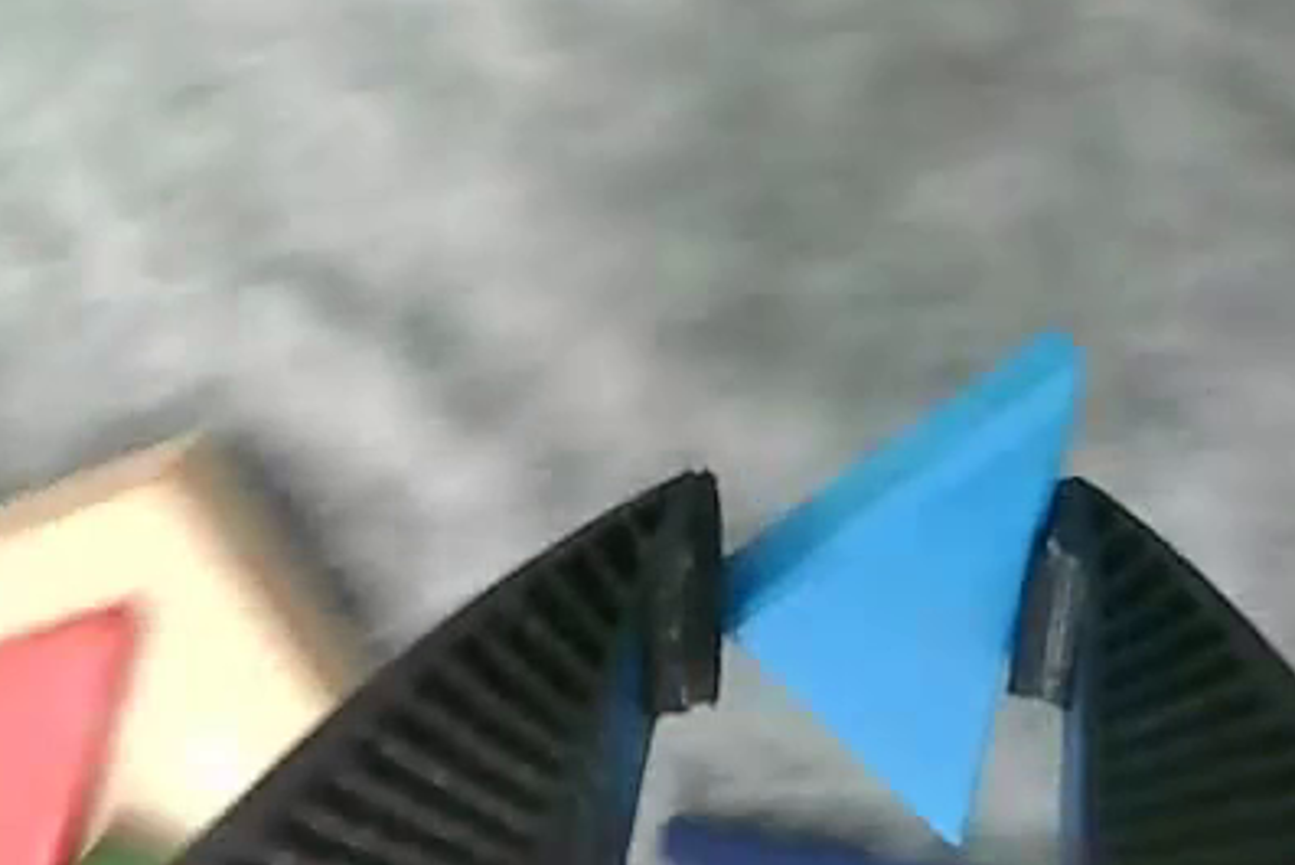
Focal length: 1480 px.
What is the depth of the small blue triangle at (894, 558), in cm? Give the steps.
Real size: about 1.9 cm
Edges: (775, 526), (1018, 591)
Apparent size = sqrt((1018 - 775)^2 + (591 - 526)^2) = 252 px
Depth = focal length * real size / apparent size = 1480 * 1.9 / 252 = 11.2 cm
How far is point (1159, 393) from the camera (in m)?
0.13
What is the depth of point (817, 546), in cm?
11.3
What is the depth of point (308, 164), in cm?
12.8
